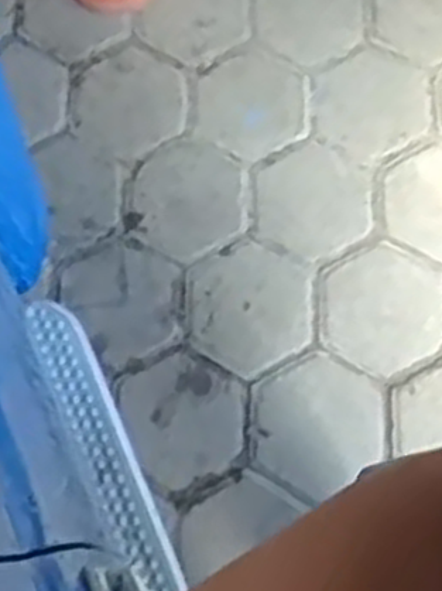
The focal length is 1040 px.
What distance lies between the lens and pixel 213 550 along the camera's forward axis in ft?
4.83

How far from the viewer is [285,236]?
5.405 ft

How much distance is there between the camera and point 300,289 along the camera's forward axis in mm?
1605

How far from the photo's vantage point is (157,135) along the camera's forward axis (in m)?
1.70

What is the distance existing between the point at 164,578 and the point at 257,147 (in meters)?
0.73

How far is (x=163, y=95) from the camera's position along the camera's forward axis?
1.72 m

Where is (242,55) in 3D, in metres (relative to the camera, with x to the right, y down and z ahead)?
(0.037, -0.402, 1.721)

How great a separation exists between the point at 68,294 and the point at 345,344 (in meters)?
0.42

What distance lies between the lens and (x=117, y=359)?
1565 mm

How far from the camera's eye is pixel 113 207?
1.65 m

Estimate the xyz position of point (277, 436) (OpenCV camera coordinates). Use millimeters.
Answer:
(79, 196, 1527)

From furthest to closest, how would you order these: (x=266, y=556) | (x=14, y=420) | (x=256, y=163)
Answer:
1. (x=256, y=163)
2. (x=14, y=420)
3. (x=266, y=556)

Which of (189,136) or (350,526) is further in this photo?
(189,136)

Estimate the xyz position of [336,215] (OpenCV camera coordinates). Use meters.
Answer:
(0.183, -0.127, 1.657)

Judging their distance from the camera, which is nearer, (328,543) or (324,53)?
(328,543)

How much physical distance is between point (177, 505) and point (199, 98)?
25.70 inches

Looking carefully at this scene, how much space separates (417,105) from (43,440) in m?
1.09

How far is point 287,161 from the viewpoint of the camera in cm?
168.4

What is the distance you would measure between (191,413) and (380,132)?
0.54 metres

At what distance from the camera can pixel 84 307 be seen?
5.231 feet

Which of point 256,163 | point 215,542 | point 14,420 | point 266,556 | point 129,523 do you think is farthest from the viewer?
point 256,163

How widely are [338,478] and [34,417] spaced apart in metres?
0.81

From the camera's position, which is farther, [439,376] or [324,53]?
[324,53]
